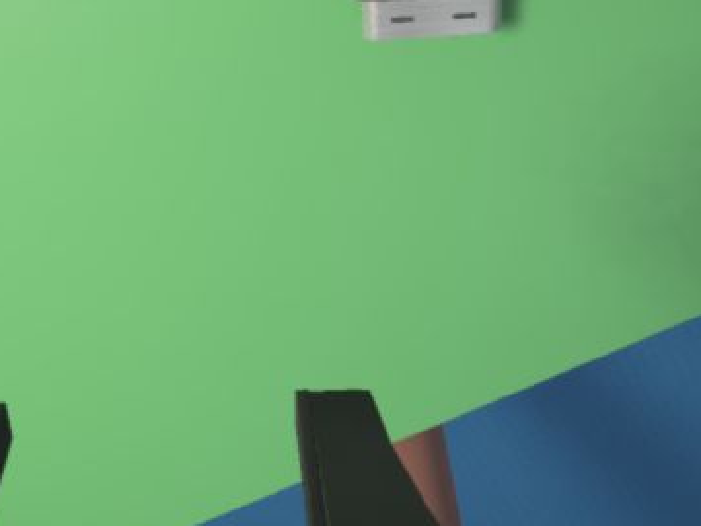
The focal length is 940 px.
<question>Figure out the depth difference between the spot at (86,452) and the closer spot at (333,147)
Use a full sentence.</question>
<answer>In this image, the spot at (86,452) is behind the spot at (333,147) by roughly 0.052 meters.</answer>
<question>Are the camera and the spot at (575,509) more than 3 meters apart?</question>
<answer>No</answer>
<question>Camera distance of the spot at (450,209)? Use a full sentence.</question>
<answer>The camera is separated from the spot at (450,209) by 0.260 meters.</answer>
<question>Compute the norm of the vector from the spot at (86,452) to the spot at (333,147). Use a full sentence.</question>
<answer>The 3D distance between the spot at (86,452) and the spot at (333,147) comes to 0.133 meters.</answer>
